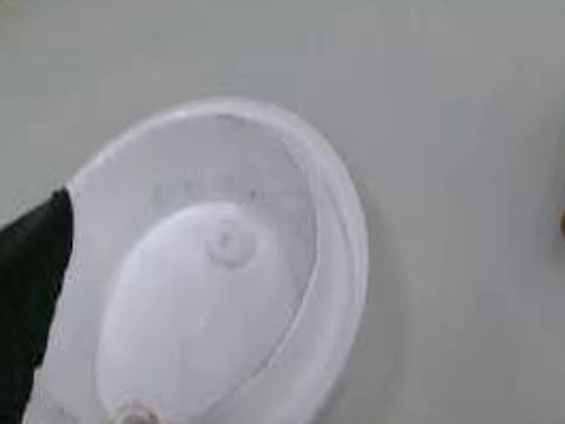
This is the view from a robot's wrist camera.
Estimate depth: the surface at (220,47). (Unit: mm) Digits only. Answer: 230
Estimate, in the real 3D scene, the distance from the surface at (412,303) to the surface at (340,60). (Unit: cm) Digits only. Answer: 7.2
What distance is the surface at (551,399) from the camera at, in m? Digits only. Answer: 0.147
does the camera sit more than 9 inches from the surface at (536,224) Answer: no
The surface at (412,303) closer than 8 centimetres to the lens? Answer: no
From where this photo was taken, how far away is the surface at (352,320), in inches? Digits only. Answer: 6.6
